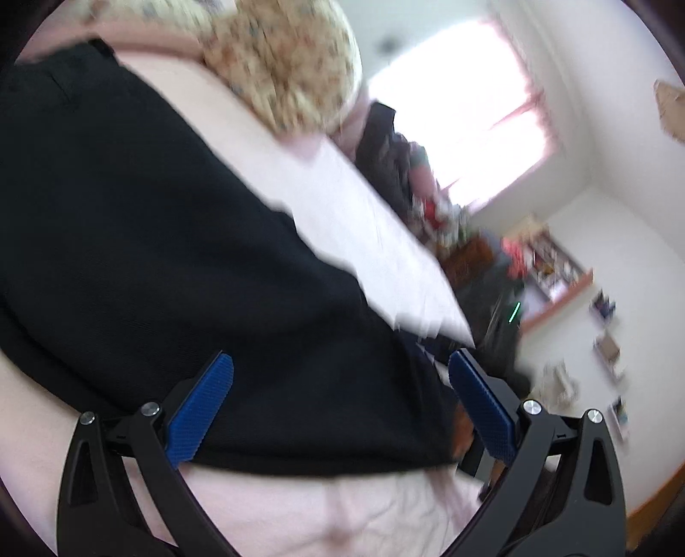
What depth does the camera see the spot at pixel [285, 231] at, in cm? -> Approximately 23.4 centimeters.
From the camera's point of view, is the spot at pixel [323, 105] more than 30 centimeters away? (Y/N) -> Y.
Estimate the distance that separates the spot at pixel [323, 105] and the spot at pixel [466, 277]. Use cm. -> Approximately 184.8 centimeters.
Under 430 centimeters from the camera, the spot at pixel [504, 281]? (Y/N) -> Y.
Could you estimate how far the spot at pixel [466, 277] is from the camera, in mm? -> Approximately 1971 millimeters.
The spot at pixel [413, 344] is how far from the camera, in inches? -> Approximately 11.5 inches.
